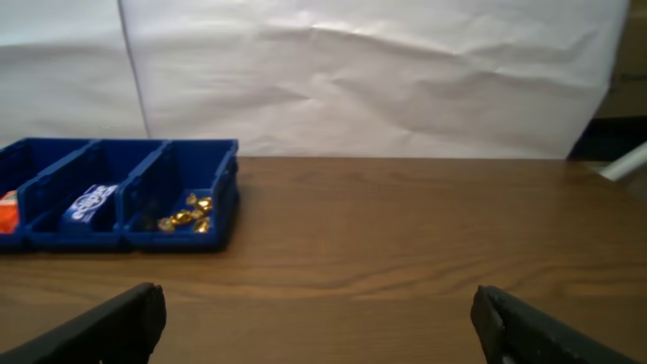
Is the gold candy at x=180, y=218 still farther away than 10 centimeters along the line the tool tip is pointing? Format: JSON -> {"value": true}
Sideways distance, fingertips to the gold candy at x=180, y=218 (cm)? Format: JSON Positive means right. -> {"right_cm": -18.3}
